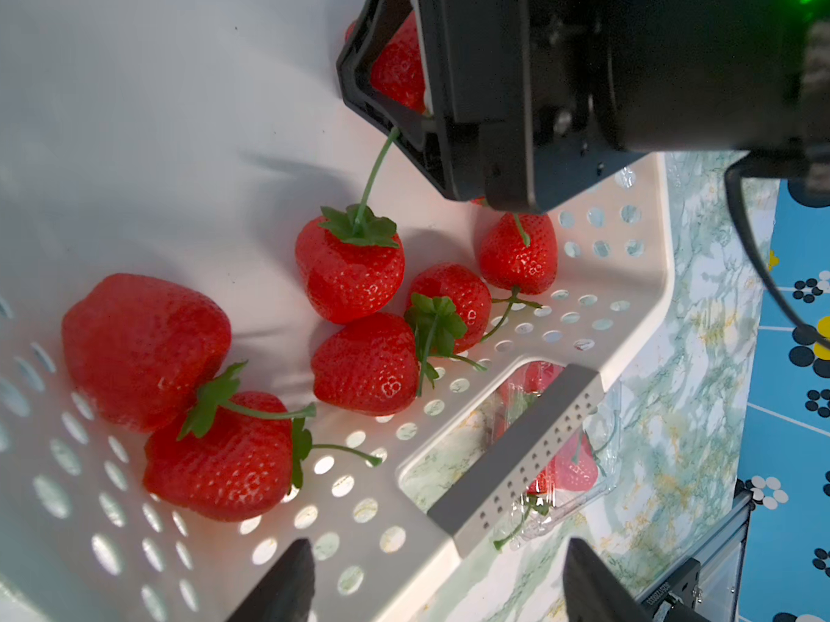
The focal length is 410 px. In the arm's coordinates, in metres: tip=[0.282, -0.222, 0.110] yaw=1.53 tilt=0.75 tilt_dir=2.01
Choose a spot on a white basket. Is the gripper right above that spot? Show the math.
White basket: pixel (71, 136)
Where the gripper would land: (308, 456)
Error right in the image: about -0.055 m
Error up in the image: about 0.099 m
Image right, in the arm's axes = (cos(yaw), sin(yaw)) = (cos(1.53), sin(1.53)) = (0.041, 0.999)
Image up, in the arm's axes = (-sin(yaw), cos(yaw)) = (-0.999, 0.041)
Move = error right * image right + error up * image up = -0.055 * (0.041, 0.999) + 0.099 * (-0.999, 0.041) = (-0.101, -0.051) m
New position = tip + move = (0.282, -0.222) + (-0.101, -0.051) = (0.181, -0.273) m
Length of the move = sqrt((-0.101)^2 + (-0.051)^2) = 0.113 m
Lined up (within 0.02 m)? 0.113 >= 0.02, so no
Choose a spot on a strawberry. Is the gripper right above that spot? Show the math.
Strawberry: pixel (144, 332)
Where the gripper would land: (308, 456)
Error right in the image: about -0.044 m
Error up in the image: about 0.047 m
Image right, in the arm's axes = (cos(yaw), sin(yaw)) = (cos(1.53), sin(1.53)) = (0.041, 0.999)
Image up, in the arm's axes = (-sin(yaw), cos(yaw)) = (-0.999, 0.041)
Move = error right * image right + error up * image up = -0.044 * (0.041, 0.999) + 0.047 * (-0.999, 0.041) = (-0.049, -0.042) m
New position = tip + move = (0.282, -0.222) + (-0.049, -0.042) = (0.233, -0.264) m
Length of the move = sqrt((-0.049)^2 + (-0.042)^2) = 0.065 m
Lined up (within 0.02 m)? 0.065 >= 0.02, so no
